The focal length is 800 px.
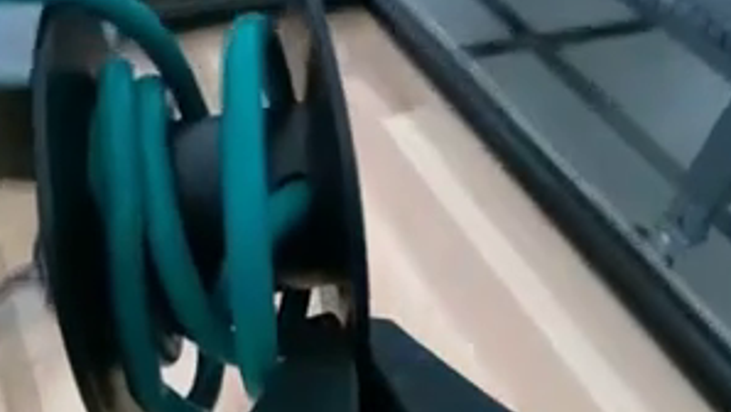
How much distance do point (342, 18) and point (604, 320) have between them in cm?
30.4

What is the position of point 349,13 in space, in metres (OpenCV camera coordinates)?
(-0.014, -0.147, 0.612)

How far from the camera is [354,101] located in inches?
20.98

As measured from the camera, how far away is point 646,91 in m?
2.005

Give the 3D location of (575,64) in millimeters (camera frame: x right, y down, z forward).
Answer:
(513, -351, 2051)

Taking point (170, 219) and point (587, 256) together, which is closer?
point (170, 219)

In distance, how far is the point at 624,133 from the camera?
1865 millimetres

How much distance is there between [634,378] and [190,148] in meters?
0.346

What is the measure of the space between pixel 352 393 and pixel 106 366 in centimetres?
4.2

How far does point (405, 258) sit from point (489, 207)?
2.76 inches

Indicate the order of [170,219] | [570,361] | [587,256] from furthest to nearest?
[587,256] > [570,361] > [170,219]

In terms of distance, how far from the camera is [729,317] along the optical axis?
1.494 m

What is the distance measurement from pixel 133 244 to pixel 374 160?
1.289 ft

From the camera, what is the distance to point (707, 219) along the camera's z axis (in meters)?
1.396

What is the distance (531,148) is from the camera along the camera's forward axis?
1.655 feet

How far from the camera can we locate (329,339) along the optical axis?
3.76 inches

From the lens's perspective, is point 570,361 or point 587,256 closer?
point 570,361

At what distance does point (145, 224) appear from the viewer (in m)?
0.102

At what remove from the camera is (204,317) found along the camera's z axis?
0.342 feet

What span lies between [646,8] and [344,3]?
92.3 cm

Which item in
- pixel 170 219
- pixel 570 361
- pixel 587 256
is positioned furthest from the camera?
pixel 587 256

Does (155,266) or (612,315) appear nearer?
(155,266)

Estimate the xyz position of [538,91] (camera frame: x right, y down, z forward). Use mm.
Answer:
(400, -269, 1935)
